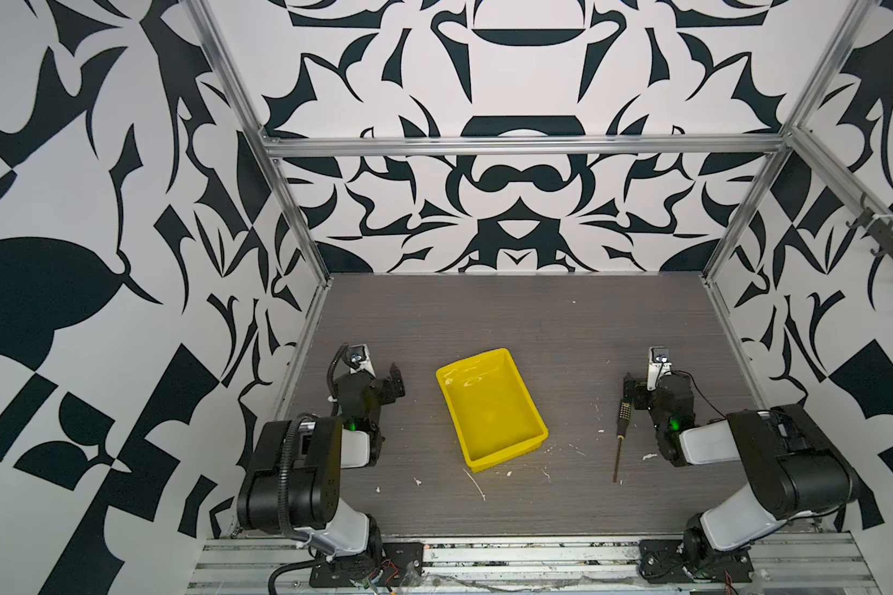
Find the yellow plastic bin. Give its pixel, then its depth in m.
(494, 417), 0.955 m
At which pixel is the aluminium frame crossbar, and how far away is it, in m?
(264, 146), 0.935 m
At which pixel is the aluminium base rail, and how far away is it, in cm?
(212, 564), 76.7 cm
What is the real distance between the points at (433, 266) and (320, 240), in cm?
32.9
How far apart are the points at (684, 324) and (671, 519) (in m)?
0.519
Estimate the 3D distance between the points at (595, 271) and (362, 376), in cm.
79.8
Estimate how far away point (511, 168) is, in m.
1.020
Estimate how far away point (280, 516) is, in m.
0.431
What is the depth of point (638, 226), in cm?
115.5
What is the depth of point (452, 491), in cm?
85.0
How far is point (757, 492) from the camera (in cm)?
50.3
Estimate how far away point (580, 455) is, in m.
0.890
